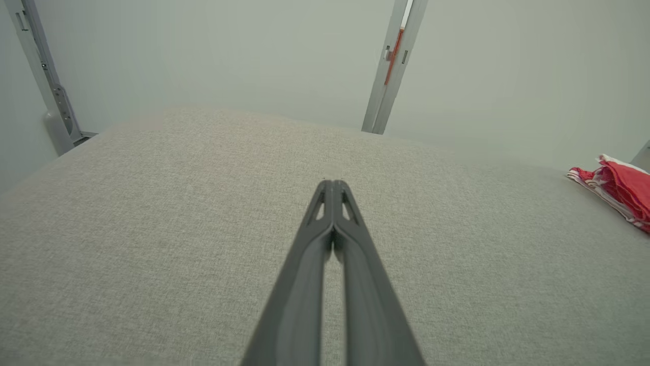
Which is farther away in this picture, the spot at pixel <427, 293> or the spot at pixel <84, 50>?
spot at pixel <84, 50>
Could you work out the distance between the spot at pixel <487, 115> and the spot at pixel <102, 233> in centimeters? Leave out the unit.
95.1
How far off is the spot at pixel <269, 131> from whoever took this picture in centimeters? Leave out the unit.
41.9
Camera distance of the spot at pixel <102, 233> in centimeters? Leave out the unit.
21.6
I wonder if the spot at pixel <478, 188> is further away from the camera than the spot at pixel <487, 115>.
No
Is the spot at pixel <73, 110> more than 200 centimeters from where the picture was taken?
No
